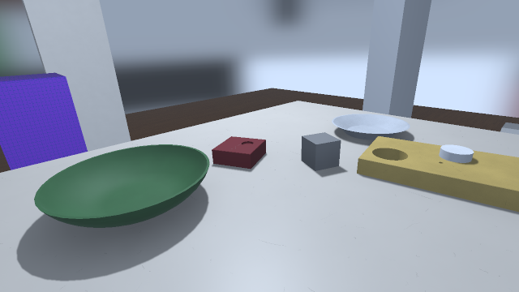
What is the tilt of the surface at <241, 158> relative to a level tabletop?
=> 90°
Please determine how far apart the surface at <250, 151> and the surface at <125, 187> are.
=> 6.9 inches
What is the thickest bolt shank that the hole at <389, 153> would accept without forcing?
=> 1.8 inches
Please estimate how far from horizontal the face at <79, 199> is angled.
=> 34°
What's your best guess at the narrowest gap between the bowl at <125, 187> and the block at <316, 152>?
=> 5.7 inches
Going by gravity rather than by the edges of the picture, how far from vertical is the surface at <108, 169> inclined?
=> 45°
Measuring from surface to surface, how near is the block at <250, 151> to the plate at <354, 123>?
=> 5.9 inches
